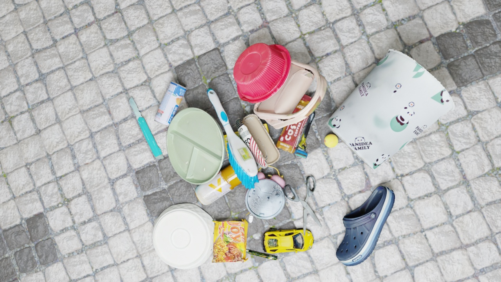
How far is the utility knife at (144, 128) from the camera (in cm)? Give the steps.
Opposite edges: (129, 98), (160, 159)
True size parallel to the image plane ≈ 21.8 cm
Size in the image = √((160 − 129)² + (159 − 98)²) = 68 px
Focal length ≈ 360 px
Depth = focal length × true size ÷ size in the image = 360 × 21.8 ÷ 68 = 115.4 cm
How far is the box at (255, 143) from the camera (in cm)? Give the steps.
Opposite edges: (244, 117), (273, 163)
True size parallel to the image plane ≈ 15.8 cm
Size in the image = √((273 − 244)² + (163 − 117)²) = 54 px
Depth = focal length × true size ÷ size in the image = 360 × 15.8 ÷ 54 = 105.3 cm
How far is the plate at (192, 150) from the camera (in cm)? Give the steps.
Opposite edges: (195, 107), (195, 184)
True size parallel to the image plane ≈ 22.9 cm
Size in the image = 184 − 107 = 77 px
Depth = focal length × true size ÷ size in the image = 360 × 22.9 ÷ 77 = 107.1 cm
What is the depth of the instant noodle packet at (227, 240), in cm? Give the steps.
Opposite edges: (230, 220), (230, 262)
True size parallel to the image plane ≈ 12.3 cm
Size in the image = 262 − 220 = 42 px
Depth = focal length × true size ÷ size in the image = 360 × 12.3 ÷ 42 = 105.4 cm
